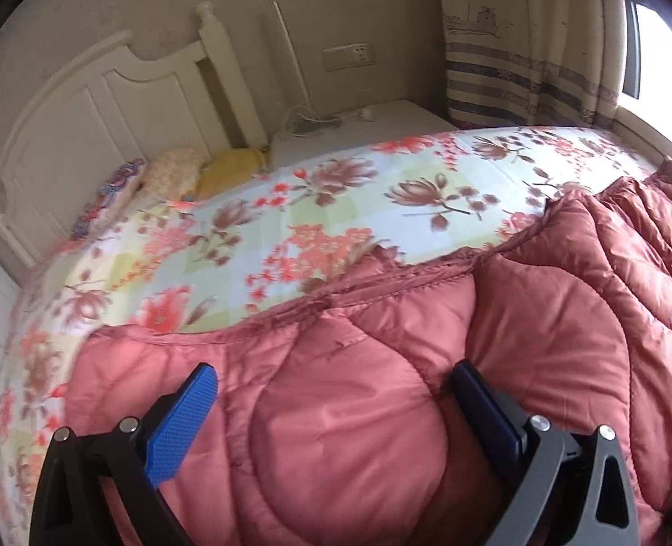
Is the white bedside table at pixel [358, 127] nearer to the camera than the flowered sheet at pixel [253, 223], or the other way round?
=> the flowered sheet
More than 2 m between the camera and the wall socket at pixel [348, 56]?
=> no
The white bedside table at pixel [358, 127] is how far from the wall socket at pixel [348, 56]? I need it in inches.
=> 11.8 in
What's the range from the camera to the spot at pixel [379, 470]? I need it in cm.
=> 7.2 cm
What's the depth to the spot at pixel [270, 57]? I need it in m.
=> 0.687 m
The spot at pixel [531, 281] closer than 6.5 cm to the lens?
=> no
